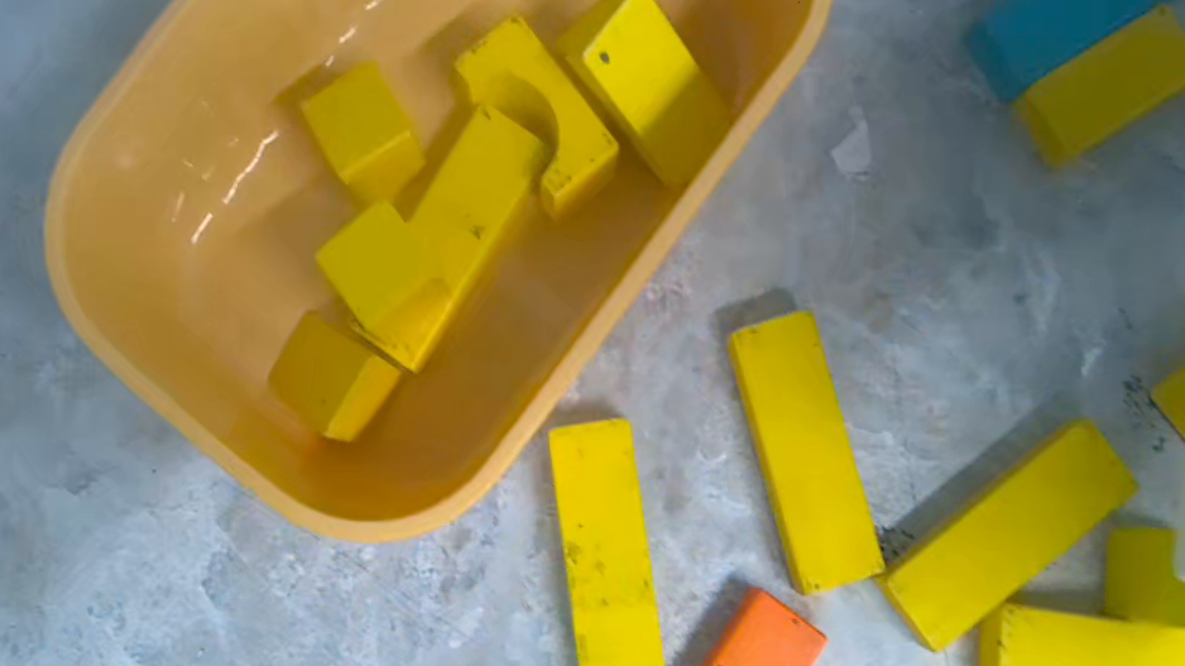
Query: If you cut the photo vertically between the yellow brick at [973, 564] and the seemingly short yellow block at [619, 642], would the seemingly short yellow block at [619, 642] be on the right-hand piece?
Result: no
Query: Which piece, left or right, would the seemingly short yellow block at [619, 642] land in if the picture were sliced top to bottom at a point between the yellow brick at [973, 564] and the seemingly short yellow block at [619, 642]?
Result: left
